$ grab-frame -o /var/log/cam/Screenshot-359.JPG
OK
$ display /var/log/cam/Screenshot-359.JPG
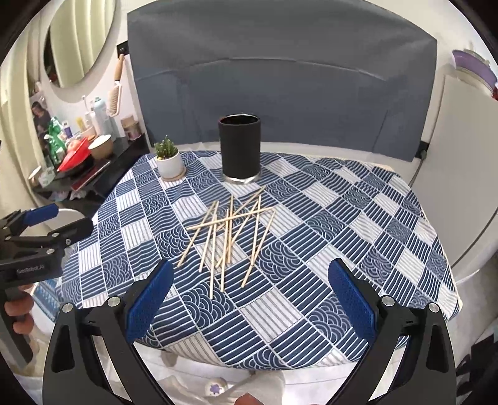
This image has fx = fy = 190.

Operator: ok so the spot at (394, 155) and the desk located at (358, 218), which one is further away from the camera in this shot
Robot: The spot at (394, 155).
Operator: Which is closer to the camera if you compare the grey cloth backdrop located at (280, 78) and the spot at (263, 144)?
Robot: The grey cloth backdrop located at (280, 78).
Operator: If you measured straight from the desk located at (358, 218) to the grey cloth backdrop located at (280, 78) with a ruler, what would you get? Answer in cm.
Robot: Around 47.9 centimeters.
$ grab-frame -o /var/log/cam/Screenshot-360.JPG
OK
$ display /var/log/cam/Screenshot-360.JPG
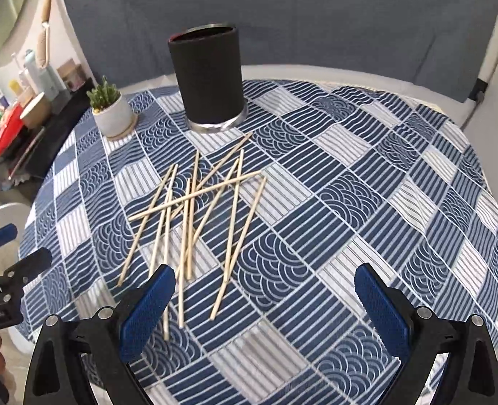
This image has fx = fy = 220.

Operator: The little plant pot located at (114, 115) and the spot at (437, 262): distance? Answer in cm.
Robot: Around 57.6 centimeters.
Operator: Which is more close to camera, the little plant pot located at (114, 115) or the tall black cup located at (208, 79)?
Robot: The tall black cup.
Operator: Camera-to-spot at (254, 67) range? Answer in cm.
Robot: Around 48.4 centimeters.
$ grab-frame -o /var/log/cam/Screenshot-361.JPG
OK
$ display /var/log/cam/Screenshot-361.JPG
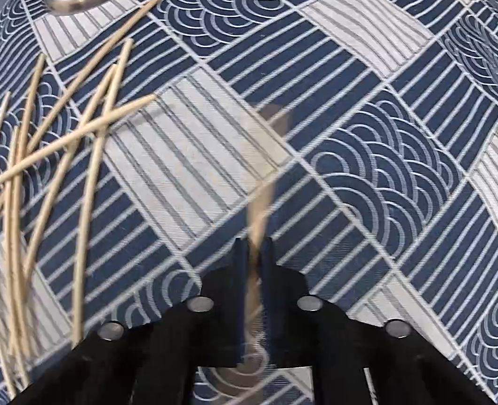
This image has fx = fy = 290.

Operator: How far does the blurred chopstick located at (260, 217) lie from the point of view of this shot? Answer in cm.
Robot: Around 13.4 centimeters.
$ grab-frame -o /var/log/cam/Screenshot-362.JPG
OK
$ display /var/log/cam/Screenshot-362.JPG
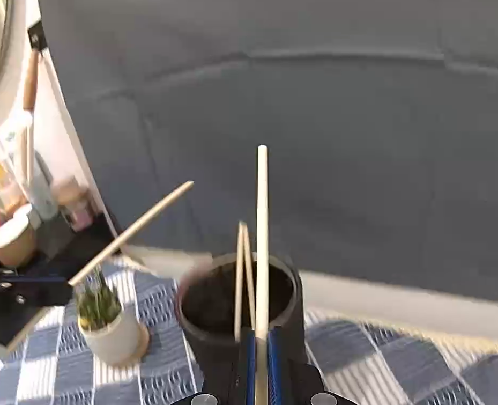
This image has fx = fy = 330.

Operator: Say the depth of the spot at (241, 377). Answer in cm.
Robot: Around 8.7 centimeters.
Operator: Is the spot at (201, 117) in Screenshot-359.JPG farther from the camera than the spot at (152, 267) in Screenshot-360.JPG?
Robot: Yep.
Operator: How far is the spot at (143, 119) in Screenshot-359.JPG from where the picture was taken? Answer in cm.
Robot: Around 63.3 centimeters.
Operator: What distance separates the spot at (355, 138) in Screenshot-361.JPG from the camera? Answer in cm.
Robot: Around 14.1 centimeters.
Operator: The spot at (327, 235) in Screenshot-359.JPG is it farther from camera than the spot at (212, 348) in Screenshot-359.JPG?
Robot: Yep.
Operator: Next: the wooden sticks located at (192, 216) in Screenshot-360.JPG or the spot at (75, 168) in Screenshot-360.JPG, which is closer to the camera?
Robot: The wooden sticks located at (192, 216) in Screenshot-360.JPG.
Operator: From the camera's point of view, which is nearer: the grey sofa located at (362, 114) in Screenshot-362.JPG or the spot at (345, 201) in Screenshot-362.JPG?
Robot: The grey sofa located at (362, 114) in Screenshot-362.JPG.
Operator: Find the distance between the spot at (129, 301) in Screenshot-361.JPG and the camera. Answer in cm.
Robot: Around 12.7 centimeters.
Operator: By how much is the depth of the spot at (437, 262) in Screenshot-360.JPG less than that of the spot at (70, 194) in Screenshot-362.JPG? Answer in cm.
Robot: 37.1 centimeters.
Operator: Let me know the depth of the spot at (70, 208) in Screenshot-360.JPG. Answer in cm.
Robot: Around 30.4 centimeters.
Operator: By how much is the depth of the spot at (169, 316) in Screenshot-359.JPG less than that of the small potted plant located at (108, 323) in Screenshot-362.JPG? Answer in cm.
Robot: 10.3 centimeters.
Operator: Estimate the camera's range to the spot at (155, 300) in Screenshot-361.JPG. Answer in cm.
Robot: Around 12.8 centimeters.
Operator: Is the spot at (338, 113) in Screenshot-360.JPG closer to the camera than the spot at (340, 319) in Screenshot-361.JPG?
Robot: Nope.
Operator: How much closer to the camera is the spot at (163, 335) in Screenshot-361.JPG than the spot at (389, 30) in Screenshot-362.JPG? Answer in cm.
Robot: 20.1 centimeters.
